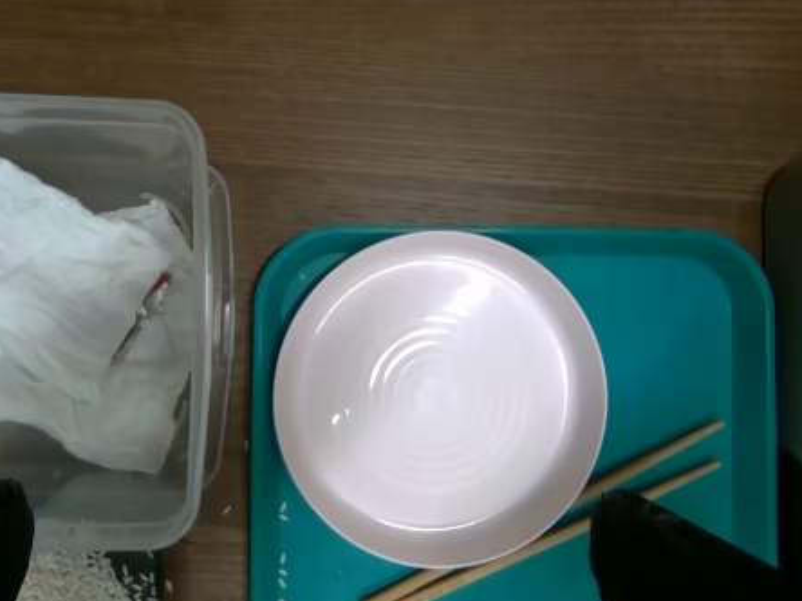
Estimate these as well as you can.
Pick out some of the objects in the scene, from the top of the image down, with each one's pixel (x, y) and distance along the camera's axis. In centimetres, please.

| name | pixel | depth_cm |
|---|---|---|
| small metal utensil | [152, 304] | 31.6 |
| white plate | [441, 397] | 34.2 |

